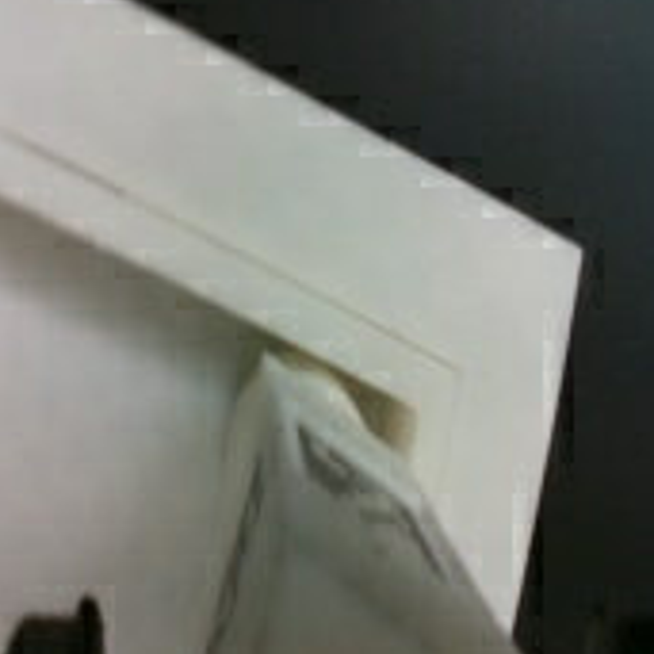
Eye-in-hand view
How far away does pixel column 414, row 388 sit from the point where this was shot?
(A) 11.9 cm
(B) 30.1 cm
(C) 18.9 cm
(A)

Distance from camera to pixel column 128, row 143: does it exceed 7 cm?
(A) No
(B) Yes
(B)

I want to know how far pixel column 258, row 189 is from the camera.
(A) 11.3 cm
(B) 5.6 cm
(A)

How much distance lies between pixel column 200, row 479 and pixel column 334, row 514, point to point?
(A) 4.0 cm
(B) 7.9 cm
(B)

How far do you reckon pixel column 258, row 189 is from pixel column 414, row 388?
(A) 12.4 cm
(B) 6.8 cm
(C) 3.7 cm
(C)

